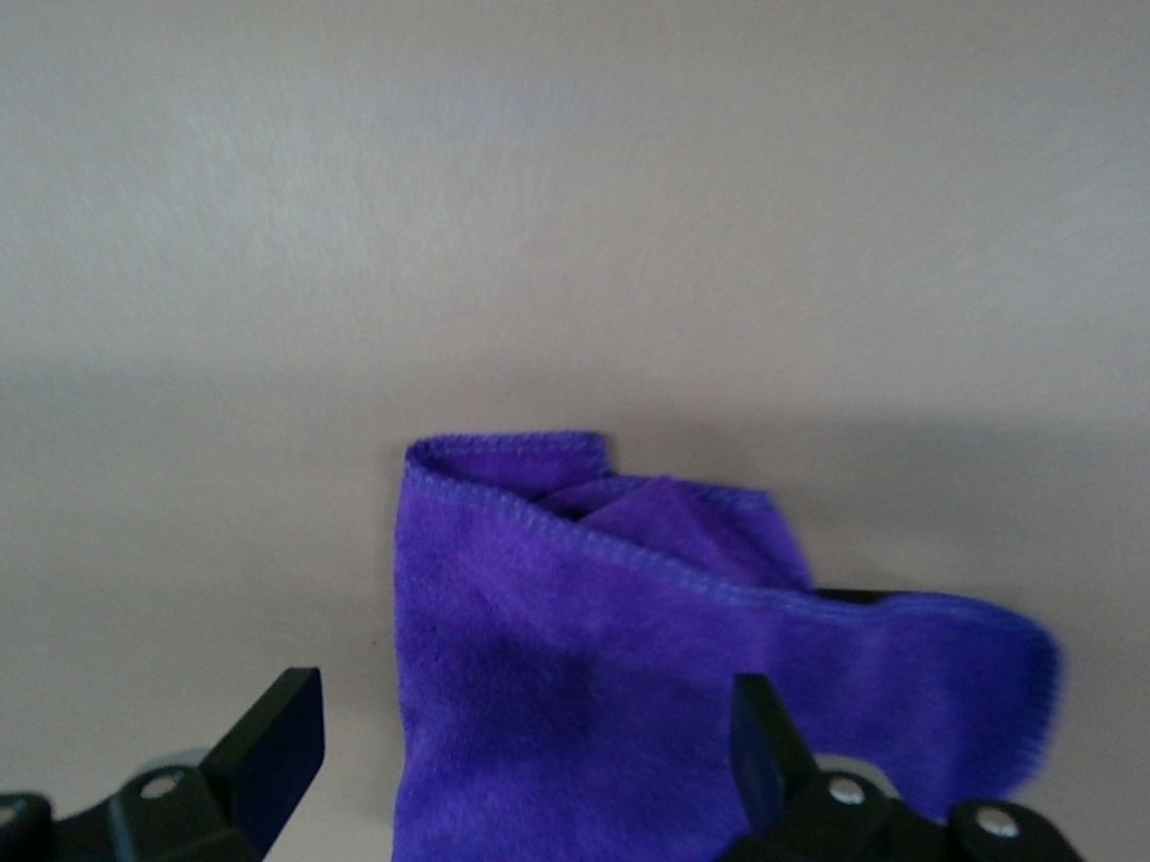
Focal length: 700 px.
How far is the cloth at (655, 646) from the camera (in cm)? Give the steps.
Actual size ≈ 18.3 cm
Edges: (398, 646), (1055, 646)
Apparent size = 1055 - 398 = 657 px
Depth = focal length × actual size / apparent size = 700 × 18.3 / 657 = 19.5 cm
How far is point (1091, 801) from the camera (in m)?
0.21
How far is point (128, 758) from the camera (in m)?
0.22
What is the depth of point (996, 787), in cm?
19.3
